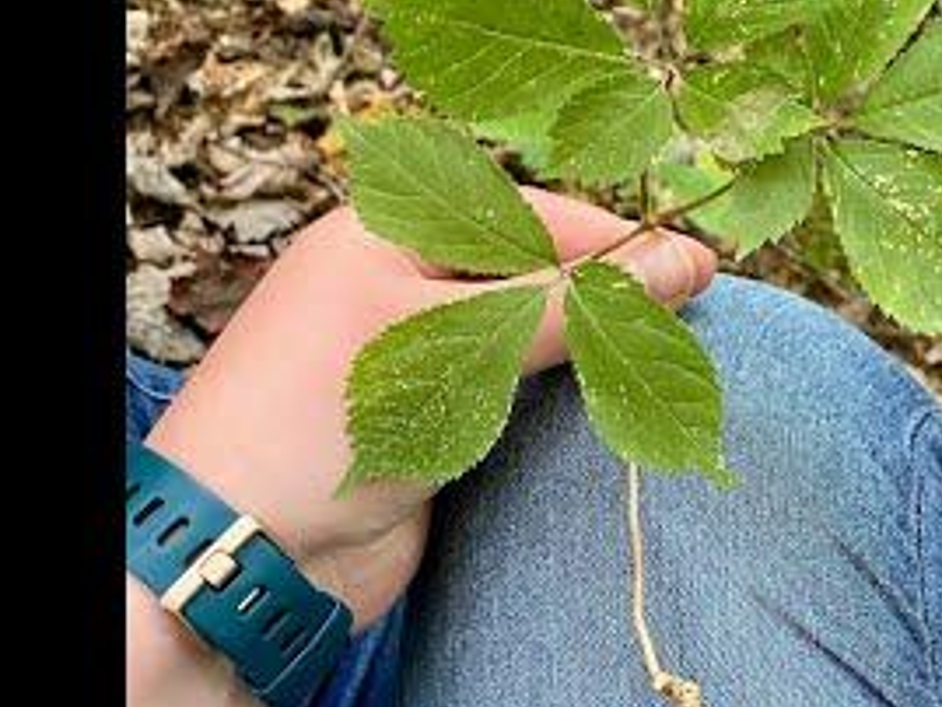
line length the green plant sprout near (x=698, y=106) to the wristwatch near (x=229, y=582)	16 cm
depth reading for the wristwatch near (x=229, y=582)	48 cm
